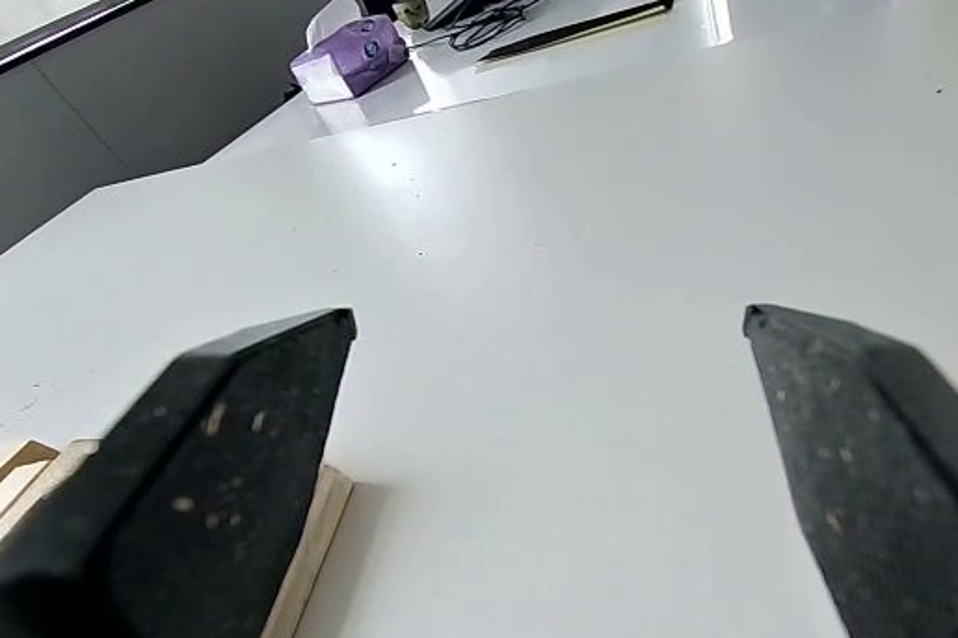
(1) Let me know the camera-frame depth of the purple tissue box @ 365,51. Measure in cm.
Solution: 72.3
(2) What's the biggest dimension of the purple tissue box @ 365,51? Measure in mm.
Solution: 142
